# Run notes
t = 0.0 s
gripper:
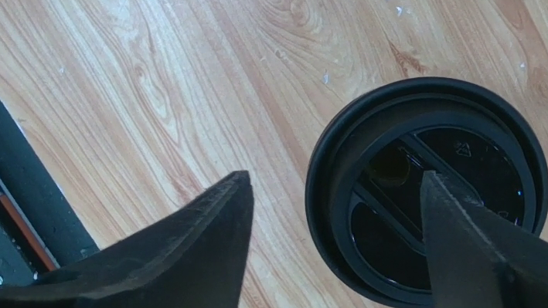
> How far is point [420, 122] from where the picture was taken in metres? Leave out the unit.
0.158
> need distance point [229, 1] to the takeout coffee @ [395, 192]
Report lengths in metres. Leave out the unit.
0.150
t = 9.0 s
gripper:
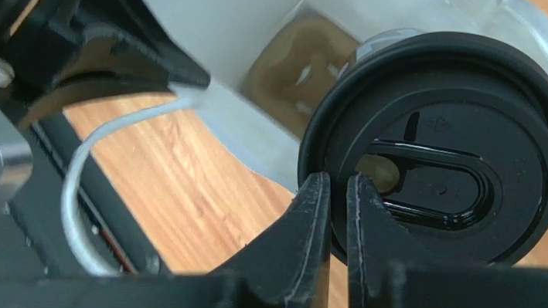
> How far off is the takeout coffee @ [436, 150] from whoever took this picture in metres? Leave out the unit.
0.144
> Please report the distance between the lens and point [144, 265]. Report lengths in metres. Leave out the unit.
0.533
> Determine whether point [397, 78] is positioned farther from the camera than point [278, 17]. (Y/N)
N
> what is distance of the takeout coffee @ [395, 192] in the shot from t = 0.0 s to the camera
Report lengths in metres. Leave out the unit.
0.167
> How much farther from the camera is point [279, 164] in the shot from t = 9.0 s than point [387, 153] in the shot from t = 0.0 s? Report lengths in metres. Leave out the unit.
0.127
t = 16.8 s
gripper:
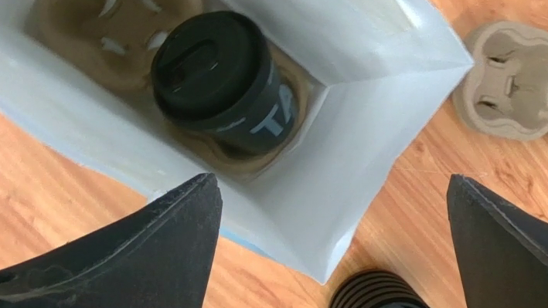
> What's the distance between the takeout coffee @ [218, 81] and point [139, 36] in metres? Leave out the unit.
0.141
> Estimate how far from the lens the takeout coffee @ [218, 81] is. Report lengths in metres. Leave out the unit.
0.327
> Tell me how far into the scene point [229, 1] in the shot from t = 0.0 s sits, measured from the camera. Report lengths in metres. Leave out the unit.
0.264
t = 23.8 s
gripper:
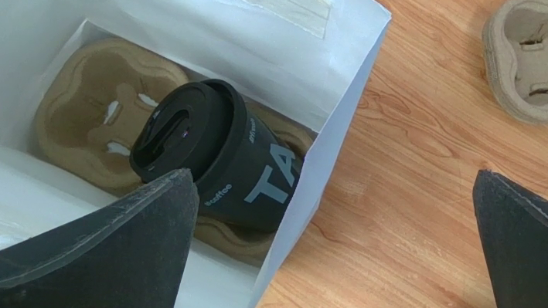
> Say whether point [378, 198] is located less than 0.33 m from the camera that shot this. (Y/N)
N
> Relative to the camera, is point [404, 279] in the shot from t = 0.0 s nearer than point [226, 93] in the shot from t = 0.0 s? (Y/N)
Y
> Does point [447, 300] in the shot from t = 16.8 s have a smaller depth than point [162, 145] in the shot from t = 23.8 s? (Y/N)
N
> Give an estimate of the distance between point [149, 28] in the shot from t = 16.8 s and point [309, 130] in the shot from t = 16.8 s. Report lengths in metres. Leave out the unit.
0.163
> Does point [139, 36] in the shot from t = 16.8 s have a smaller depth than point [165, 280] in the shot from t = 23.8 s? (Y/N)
N
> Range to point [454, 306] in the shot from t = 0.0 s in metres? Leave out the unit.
0.103
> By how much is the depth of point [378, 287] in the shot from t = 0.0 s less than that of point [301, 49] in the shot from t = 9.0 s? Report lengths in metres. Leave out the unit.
0.286
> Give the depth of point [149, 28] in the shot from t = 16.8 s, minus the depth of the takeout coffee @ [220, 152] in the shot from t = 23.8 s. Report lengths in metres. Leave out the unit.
0.128
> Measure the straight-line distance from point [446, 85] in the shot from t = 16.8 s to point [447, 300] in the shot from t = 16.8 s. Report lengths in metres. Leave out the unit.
0.381
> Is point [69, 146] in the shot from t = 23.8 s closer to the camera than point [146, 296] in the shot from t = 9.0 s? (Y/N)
N
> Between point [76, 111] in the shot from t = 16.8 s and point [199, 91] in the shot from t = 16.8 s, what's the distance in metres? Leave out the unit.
0.101
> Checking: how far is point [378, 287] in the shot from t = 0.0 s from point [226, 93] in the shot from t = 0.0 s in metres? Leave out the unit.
0.142
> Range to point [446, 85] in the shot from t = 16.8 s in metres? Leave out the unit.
0.202
